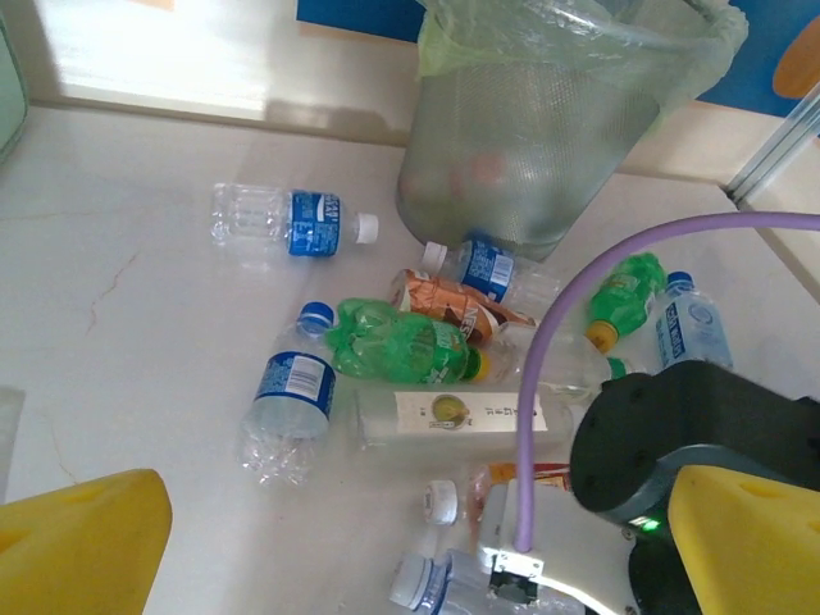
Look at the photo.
If you stood in front of the camera facing into its lens, which hand would be on the side of the bin located at <538, 154>: left or right?
Answer: Left
Suppose the bin located at <538, 154> gets nudged to the right in the picture; would it end up more centred?
Answer: No
